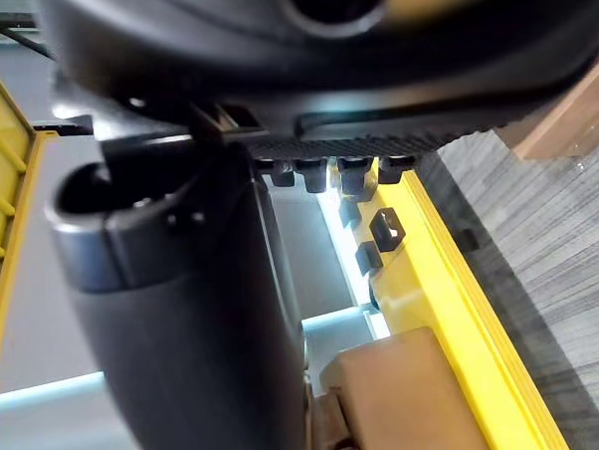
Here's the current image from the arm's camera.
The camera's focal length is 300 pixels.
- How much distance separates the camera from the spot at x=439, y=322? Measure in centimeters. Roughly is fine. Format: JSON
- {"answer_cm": 83}
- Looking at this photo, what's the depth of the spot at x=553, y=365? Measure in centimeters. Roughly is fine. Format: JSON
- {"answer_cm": 78}
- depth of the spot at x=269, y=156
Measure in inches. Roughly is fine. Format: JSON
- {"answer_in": 3}
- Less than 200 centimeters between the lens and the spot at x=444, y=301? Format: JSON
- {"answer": true}
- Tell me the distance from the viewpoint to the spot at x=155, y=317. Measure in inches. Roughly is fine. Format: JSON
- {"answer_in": 2}
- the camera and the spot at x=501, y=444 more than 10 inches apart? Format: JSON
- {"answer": true}
